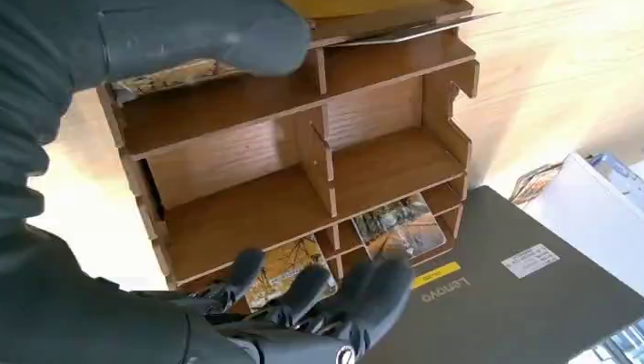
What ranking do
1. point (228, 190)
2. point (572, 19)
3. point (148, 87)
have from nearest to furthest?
point (148, 87)
point (228, 190)
point (572, 19)

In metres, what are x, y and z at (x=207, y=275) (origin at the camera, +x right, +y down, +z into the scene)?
(-0.069, 0.056, 0.232)

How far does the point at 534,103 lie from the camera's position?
0.453m

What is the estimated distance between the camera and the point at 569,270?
42.6cm

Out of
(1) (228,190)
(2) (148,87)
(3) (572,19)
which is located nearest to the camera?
(2) (148,87)

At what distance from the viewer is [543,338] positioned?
0.369 m

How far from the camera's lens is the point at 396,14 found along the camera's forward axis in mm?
205

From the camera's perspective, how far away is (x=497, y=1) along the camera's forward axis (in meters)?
0.307

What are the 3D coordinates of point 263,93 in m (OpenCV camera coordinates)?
(-0.030, -0.045, 0.201)

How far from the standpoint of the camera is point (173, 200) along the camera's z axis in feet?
0.777

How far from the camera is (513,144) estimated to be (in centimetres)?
51.2

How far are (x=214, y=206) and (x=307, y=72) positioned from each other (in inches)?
3.91

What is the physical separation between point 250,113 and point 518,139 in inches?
16.78

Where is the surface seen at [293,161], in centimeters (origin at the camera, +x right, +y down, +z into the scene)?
(-1.9, -1.4, 26.0)

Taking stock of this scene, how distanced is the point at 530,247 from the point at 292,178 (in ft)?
1.109

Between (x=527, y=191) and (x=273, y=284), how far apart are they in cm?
55.2

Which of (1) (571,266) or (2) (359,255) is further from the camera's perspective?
(1) (571,266)

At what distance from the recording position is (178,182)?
0.231 metres

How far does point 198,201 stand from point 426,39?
16.8cm

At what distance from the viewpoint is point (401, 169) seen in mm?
261

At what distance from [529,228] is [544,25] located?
239mm

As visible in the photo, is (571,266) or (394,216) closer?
(394,216)

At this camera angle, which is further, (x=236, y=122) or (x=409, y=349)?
(x=409, y=349)
